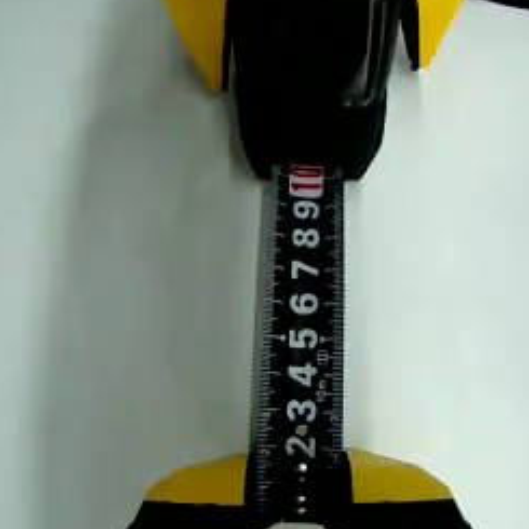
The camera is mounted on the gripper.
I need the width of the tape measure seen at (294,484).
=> 2.3 cm.
